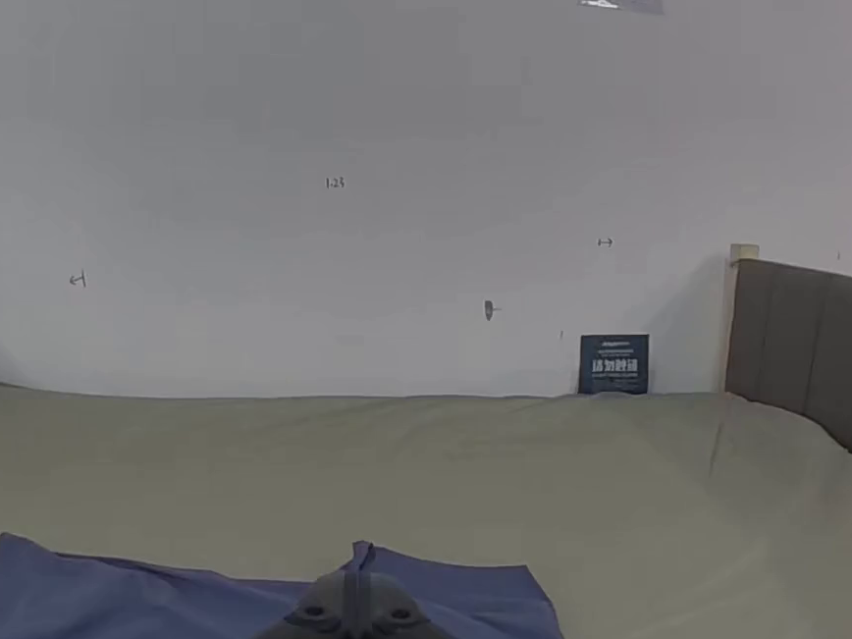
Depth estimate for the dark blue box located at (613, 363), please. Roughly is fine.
The dark blue box located at (613, 363) sits about 123 cm away.
